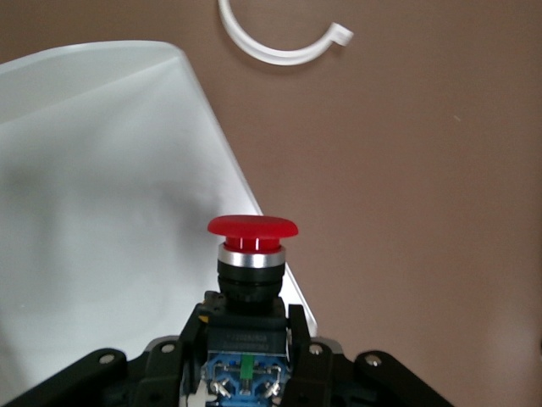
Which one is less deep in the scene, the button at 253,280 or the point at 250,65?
Of the button at 253,280 and the point at 250,65, the camera is closer to the button at 253,280.
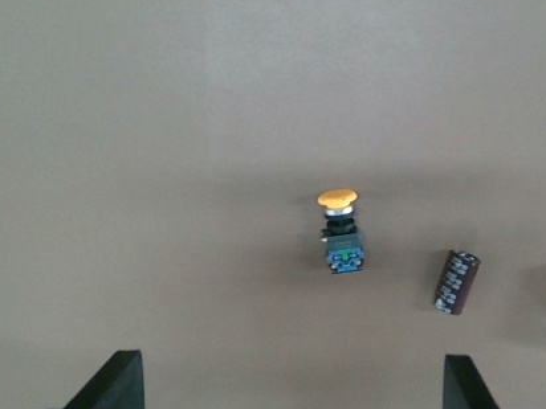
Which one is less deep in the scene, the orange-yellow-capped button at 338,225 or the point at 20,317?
Of the orange-yellow-capped button at 338,225 and the point at 20,317, the camera is closer to the orange-yellow-capped button at 338,225.
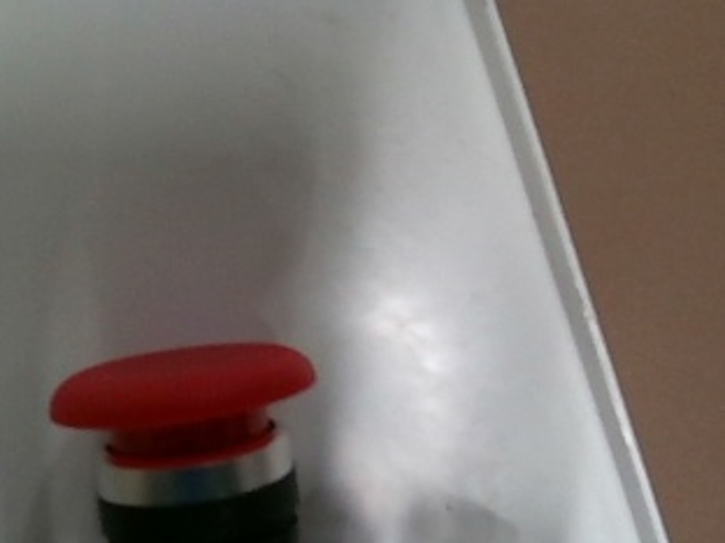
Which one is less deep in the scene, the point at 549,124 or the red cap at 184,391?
Of the point at 549,124 and the red cap at 184,391, the camera is closer to the red cap at 184,391.
